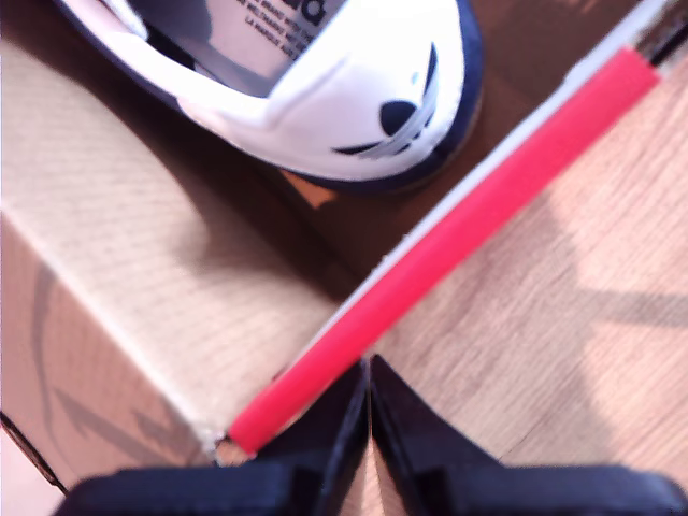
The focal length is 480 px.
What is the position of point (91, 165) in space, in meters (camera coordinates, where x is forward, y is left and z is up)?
(0.107, 0.058, 0.023)

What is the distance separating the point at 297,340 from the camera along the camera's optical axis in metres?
0.12

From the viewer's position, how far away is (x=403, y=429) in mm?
90

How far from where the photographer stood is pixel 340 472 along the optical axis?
0.278 feet

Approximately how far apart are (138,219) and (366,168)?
5.1cm

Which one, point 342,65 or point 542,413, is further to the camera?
point 542,413

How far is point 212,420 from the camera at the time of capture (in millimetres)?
83

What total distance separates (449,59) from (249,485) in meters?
0.09

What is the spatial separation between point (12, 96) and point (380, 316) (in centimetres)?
9.3

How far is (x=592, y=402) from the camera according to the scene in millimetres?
174

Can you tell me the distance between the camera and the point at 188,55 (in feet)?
0.52

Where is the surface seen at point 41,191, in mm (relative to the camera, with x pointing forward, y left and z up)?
(92, 59, 14)

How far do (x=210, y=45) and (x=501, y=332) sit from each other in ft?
0.46

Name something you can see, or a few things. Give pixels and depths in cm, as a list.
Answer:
- box (118,215): 10.2 cm

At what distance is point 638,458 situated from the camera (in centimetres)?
17.2

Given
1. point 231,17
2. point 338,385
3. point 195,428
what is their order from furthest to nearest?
point 231,17 → point 338,385 → point 195,428

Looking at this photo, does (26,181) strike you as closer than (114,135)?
Yes

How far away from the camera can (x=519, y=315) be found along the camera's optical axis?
177 mm
